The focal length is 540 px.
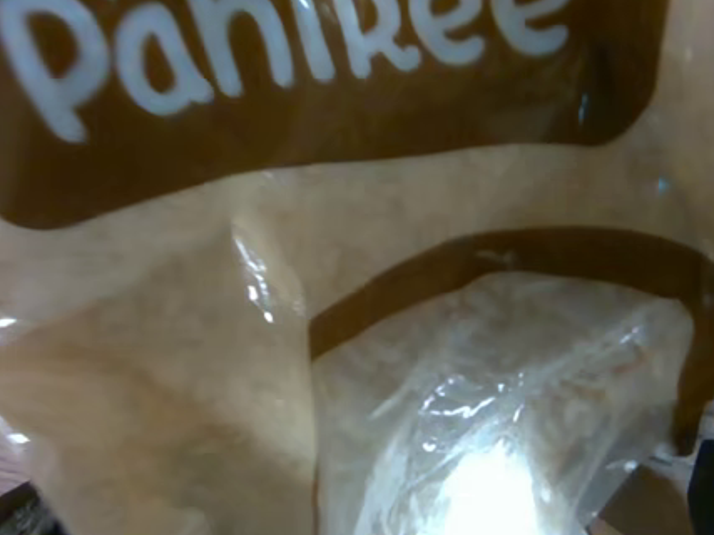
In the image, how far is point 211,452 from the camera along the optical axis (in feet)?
0.23

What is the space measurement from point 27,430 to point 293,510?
0.03 meters

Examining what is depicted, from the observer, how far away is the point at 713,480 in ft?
0.27

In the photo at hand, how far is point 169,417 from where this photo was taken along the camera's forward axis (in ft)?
0.23

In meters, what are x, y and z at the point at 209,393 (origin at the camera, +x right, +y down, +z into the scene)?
(-0.018, 0.016, 0.071)

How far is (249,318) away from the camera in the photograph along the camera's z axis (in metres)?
0.07

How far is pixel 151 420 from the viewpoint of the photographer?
7.0 centimetres

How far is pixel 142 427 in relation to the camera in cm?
7.0

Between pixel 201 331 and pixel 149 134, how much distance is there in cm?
2.4

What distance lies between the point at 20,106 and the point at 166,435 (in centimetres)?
4.0

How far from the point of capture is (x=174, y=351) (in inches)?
2.75

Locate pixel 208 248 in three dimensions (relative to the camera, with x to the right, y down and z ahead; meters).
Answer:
(-0.017, -0.002, 0.067)

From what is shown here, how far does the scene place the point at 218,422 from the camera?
7.1 centimetres

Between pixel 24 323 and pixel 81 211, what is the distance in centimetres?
1.6

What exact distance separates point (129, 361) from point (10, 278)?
0.02 m

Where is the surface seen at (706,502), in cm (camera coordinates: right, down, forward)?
(5.8, 3.9, 8.3)

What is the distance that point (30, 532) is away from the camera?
75 millimetres
